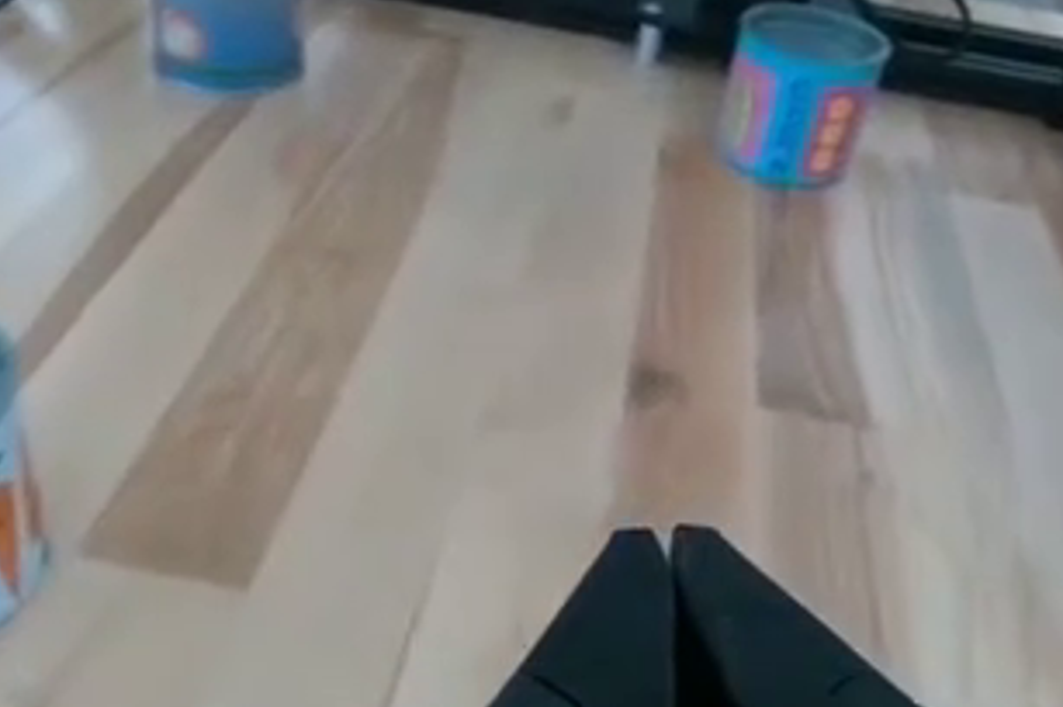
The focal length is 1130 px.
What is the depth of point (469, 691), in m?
0.28
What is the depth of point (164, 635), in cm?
28.2
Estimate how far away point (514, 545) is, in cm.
32.1
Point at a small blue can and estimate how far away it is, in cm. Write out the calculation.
Location: (808, 53)
Edges: (731, 80), (865, 113)
Size in pixels = sqrt((865 - 731)**2 + (113 - 80)**2) = 138 px
True size ~ 6.0 cm
Depth = focal length * true size / size in pixels = 1130 * 6.0 / 138 = 49.1 cm
